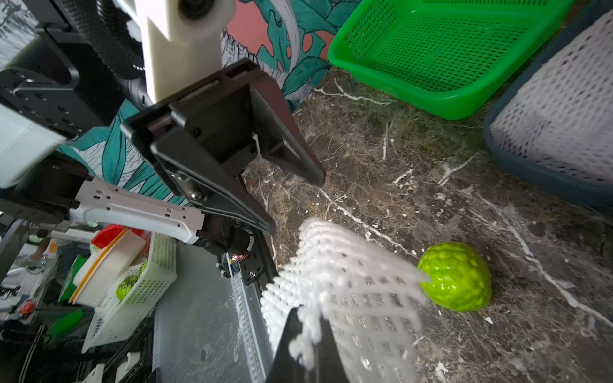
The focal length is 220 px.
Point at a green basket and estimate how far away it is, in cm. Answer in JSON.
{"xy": [431, 95], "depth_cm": 30.7}
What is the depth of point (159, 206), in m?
0.411
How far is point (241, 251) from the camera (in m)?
0.529
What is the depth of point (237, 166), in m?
0.184
